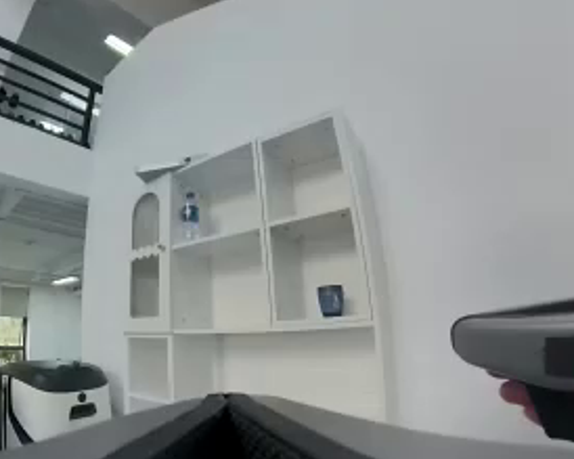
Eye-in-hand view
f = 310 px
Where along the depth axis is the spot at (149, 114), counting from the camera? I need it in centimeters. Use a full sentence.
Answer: The spot at (149, 114) has a depth from the camera of 196.9 cm.
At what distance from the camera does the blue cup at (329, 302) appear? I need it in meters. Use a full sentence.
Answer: The blue cup at (329, 302) lies at roughly 0.916 m from the camera.
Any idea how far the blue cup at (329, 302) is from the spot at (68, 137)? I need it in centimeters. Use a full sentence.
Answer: The straight-line distance between the blue cup at (329, 302) and the spot at (68, 137) is 267.0 cm.
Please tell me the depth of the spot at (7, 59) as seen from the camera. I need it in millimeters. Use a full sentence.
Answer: The distance from the camera to the spot at (7, 59) is 1937 mm.
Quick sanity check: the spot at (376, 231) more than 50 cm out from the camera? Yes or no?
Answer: Yes
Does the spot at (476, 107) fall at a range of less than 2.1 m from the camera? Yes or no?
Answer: Yes
